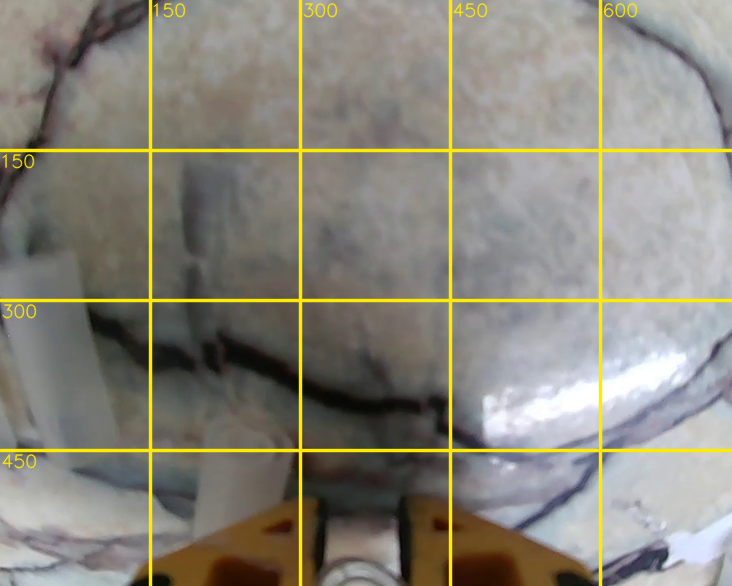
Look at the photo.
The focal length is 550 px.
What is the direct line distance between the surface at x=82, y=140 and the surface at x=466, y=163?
roughly 6cm

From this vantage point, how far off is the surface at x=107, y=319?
roughly 9cm

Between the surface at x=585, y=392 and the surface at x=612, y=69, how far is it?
roughly 6cm

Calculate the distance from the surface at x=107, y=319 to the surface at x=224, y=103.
roughly 4cm

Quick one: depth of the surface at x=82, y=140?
roughly 8cm

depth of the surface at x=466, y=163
roughly 8cm

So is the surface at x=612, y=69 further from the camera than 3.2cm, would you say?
yes

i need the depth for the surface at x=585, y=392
roughly 9cm

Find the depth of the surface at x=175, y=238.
roughly 8cm

